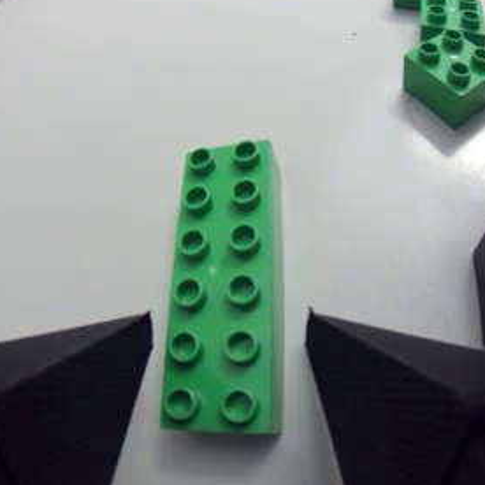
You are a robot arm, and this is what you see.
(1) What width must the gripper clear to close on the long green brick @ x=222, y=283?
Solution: 3.2 cm.
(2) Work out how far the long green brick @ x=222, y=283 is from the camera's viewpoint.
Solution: 11.3 cm.
